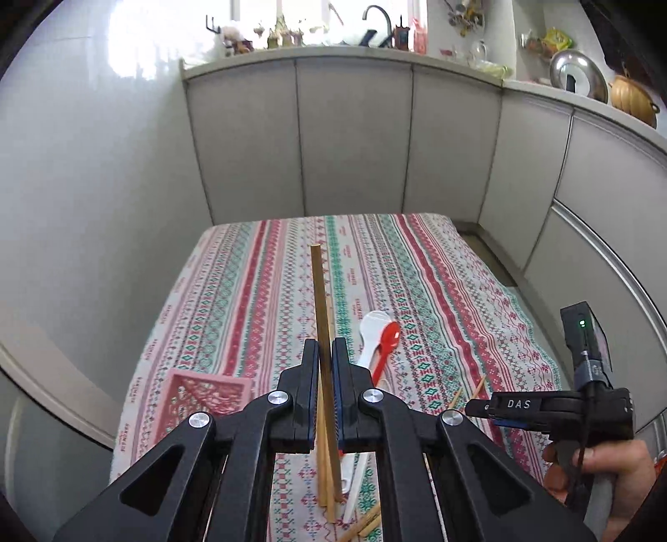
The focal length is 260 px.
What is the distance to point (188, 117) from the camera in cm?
69.8

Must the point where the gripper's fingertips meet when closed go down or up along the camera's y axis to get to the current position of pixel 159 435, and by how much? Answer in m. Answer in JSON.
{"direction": "down", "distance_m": 0.086}

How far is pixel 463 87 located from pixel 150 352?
47.12 inches

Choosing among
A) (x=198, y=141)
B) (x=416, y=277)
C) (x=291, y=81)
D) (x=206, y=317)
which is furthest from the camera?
(x=198, y=141)

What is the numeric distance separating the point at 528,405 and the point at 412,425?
14.5 centimetres

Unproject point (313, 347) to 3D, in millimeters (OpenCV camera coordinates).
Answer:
(-5, 30, 114)

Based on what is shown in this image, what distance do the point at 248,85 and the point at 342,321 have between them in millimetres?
839

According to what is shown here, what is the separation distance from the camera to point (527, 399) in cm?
13.0

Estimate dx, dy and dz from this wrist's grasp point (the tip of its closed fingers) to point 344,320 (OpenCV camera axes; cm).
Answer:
(2.7, 2.0, 23.3)

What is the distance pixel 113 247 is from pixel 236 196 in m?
0.595

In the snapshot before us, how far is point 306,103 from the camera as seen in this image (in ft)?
2.374

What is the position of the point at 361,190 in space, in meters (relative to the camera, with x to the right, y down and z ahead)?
(0.142, -0.360, 0.962)

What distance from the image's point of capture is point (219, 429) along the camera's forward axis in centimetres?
7.2

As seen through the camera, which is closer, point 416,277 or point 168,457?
point 168,457

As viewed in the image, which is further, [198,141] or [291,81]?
[198,141]

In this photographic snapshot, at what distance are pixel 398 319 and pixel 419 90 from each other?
0.839m

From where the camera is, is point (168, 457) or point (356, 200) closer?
point (168, 457)

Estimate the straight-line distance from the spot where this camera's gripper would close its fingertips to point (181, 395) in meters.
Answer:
0.148

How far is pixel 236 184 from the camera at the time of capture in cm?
91.8

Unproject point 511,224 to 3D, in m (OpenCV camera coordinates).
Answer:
(0.747, -0.233, 0.815)

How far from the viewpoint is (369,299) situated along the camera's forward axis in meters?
0.392

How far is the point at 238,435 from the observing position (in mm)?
66

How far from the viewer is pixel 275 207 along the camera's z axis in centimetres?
99.5

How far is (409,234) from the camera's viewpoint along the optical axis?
1.726ft

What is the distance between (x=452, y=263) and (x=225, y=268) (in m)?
0.430

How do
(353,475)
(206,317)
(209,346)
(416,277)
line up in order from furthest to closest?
(416,277) → (206,317) → (209,346) → (353,475)

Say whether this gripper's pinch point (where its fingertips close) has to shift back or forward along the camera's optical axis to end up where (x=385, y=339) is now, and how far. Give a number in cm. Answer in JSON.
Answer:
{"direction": "forward", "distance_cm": 19.7}
